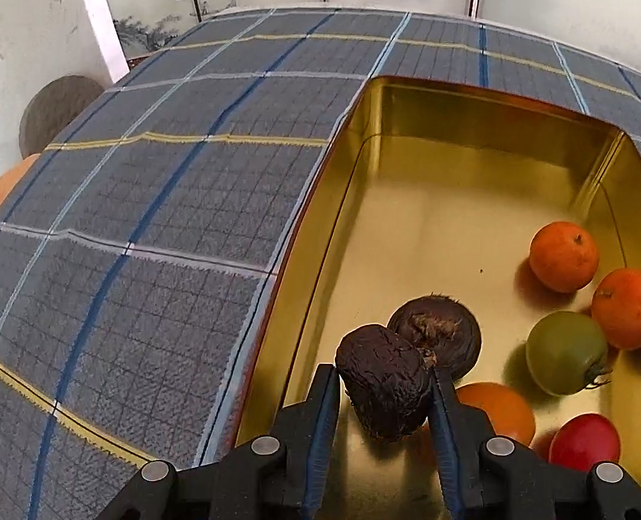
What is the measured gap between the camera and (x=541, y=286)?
16.5 cm

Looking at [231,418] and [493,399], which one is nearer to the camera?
[493,399]

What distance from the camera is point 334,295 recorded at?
0.17 m

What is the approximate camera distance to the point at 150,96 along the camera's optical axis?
343mm

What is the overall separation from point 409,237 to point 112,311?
0.17m

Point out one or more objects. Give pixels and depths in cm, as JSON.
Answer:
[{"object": "gold tin", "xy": [475, 108], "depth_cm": 20.4}, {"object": "wrinkled dark fruit", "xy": [383, 388], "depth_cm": 10.7}]

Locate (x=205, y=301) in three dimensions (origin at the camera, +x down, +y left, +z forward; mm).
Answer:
(21, 60, 185)

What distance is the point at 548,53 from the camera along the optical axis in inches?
13.58

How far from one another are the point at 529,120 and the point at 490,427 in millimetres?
198

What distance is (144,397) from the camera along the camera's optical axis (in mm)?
157

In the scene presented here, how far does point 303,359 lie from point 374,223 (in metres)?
0.08

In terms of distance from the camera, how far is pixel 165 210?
230 millimetres

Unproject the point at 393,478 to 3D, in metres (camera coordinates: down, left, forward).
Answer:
(0.086, -0.026, 0.124)

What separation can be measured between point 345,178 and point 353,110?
3.7 cm

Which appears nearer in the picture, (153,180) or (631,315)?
(631,315)

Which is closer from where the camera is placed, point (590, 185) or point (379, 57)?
point (590, 185)

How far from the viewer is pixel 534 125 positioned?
0.20m

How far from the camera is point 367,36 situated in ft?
1.22
